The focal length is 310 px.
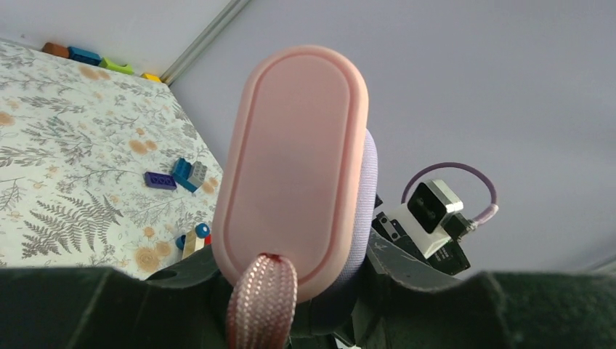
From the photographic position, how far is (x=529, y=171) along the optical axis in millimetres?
698

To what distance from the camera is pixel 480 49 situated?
701 millimetres

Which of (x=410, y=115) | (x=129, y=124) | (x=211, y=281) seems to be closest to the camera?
(x=211, y=281)

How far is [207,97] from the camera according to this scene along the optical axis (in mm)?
913

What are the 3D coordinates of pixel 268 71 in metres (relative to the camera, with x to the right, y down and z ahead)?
(-0.011, -0.028, 0.082)

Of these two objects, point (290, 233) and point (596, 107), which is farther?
point (596, 107)

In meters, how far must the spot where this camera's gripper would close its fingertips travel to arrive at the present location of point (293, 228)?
0.077

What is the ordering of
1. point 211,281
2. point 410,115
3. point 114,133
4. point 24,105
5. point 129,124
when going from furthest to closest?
1. point 410,115
2. point 129,124
3. point 114,133
4. point 24,105
5. point 211,281

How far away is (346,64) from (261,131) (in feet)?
0.092

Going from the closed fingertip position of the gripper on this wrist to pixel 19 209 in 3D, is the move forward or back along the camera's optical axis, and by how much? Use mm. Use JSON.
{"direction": "forward", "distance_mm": 259}

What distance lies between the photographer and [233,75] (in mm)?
882

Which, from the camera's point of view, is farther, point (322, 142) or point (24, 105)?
point (24, 105)

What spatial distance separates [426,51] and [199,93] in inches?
24.83

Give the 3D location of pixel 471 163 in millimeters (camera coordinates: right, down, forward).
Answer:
(382, -34, 730)

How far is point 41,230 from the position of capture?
1.359ft

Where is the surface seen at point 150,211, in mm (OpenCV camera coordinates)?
(-299, 62, 582)

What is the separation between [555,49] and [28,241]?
0.989m

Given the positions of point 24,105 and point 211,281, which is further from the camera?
point 24,105

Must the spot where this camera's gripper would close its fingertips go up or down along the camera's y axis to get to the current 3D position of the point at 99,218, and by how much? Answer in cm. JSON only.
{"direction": "down", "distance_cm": 4.6}

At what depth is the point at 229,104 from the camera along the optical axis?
2.934 ft

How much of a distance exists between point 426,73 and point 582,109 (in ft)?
1.089

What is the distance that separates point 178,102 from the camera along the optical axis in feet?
3.095

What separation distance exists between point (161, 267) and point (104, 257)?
0.093 m

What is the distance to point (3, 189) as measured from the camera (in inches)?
16.01

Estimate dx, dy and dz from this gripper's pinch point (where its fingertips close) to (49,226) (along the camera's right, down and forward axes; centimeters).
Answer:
(-35.5, 4.8, 27.4)

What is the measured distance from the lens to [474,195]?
2.408 feet

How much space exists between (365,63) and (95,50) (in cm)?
63.9
